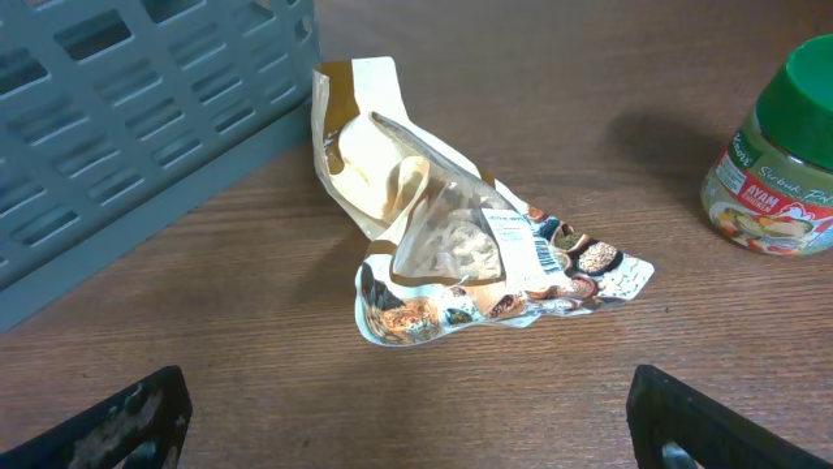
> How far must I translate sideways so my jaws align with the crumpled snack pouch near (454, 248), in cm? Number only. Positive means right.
1.7
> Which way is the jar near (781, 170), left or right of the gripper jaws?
right
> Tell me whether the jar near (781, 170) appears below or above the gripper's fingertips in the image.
above
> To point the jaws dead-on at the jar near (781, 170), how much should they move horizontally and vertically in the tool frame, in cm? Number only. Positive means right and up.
[16.1, 2.0]
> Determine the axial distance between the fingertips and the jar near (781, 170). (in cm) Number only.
10.8
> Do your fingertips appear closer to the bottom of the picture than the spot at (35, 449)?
no
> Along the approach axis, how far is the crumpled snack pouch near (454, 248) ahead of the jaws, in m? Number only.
0.087
